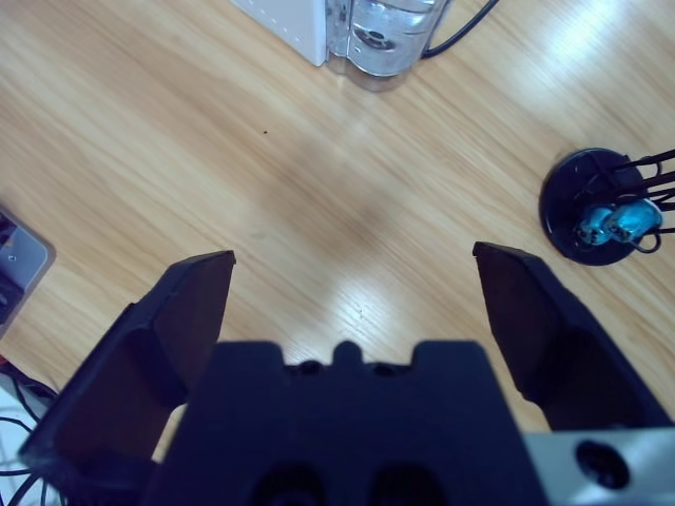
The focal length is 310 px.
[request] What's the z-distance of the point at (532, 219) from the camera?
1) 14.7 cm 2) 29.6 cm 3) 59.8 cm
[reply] 2
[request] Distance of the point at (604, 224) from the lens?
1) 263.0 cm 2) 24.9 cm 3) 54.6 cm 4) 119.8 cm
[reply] 2
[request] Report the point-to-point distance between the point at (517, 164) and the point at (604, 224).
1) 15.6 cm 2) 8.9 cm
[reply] 2
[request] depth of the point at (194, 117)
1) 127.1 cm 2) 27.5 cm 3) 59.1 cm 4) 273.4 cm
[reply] 2
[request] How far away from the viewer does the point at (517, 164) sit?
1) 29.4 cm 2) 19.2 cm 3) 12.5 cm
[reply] 1
